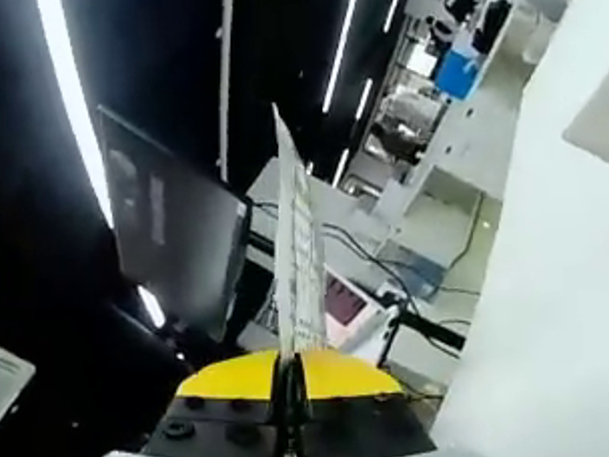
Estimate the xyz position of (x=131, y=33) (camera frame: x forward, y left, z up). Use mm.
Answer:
(2387, 1136, 1248)

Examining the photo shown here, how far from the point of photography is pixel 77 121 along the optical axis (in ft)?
6.488

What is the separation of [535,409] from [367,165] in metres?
5.549

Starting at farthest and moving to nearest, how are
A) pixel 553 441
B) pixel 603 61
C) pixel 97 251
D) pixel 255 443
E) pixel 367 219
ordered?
pixel 367 219 → pixel 97 251 → pixel 603 61 → pixel 553 441 → pixel 255 443

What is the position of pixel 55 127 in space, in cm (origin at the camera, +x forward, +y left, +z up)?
(226.6, 155.8, 58.7)

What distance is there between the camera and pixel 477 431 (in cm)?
45.9

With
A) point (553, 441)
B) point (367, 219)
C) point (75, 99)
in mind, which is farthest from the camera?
point (367, 219)

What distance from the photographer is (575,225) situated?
0.475m

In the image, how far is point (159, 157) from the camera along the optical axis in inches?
27.64

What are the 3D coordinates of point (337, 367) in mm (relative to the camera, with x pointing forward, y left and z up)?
(99, -8, -34)

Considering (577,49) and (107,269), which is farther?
(107,269)

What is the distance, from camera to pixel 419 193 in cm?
382.8

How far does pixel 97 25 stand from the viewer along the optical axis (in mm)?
2119

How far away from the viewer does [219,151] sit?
13.767 feet

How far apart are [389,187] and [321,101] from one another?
206.0 centimetres

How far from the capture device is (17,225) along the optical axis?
93.15 inches

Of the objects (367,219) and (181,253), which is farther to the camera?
(367,219)

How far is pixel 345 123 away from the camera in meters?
5.685

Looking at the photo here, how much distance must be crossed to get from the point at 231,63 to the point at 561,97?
130.27 inches

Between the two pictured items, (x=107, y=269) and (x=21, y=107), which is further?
(x=107, y=269)

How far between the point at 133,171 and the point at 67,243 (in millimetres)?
2529

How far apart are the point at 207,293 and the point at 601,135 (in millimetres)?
894

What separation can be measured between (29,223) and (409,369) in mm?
2578
